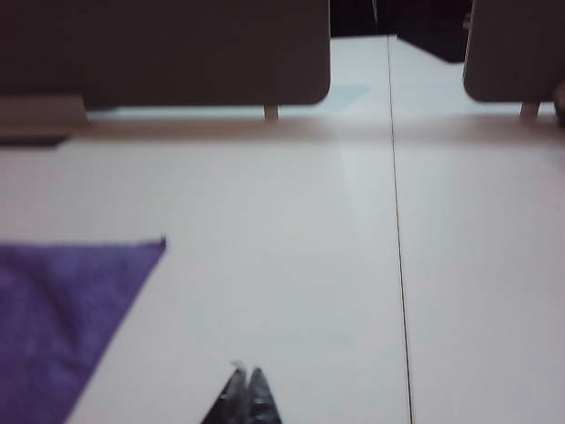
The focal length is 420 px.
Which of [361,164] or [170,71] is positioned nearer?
[361,164]

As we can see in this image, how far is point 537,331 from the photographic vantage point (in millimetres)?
287

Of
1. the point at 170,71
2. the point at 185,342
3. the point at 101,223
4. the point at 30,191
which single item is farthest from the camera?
the point at 170,71

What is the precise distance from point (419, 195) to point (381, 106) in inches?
12.47

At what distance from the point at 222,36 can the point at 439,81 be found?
45.1cm

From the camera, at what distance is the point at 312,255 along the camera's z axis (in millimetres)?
378

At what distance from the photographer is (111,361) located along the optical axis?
296 millimetres

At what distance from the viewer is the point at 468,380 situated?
259mm

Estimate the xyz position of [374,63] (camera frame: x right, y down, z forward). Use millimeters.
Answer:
(222, -355, 996)

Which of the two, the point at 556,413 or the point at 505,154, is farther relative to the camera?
the point at 505,154

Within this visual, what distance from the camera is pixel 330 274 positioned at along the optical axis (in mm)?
355

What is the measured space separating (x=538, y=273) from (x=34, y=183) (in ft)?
1.93

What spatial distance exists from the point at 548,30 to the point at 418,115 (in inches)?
7.89

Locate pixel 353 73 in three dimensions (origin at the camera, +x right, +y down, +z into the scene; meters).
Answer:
(0.161, -0.311, 0.934)

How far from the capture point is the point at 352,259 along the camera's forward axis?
36.9 cm

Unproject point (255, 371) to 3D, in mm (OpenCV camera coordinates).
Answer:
(-18, 106, 278)

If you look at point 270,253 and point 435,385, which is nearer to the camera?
point 435,385

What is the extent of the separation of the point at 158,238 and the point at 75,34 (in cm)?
44.4

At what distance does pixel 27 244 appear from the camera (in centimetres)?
42.5

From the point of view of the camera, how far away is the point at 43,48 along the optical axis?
2.273ft

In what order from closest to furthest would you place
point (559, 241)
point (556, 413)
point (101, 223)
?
point (556, 413), point (559, 241), point (101, 223)

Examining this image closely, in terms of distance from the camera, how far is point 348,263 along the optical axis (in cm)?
36.5

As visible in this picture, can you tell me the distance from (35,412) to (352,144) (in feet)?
1.54
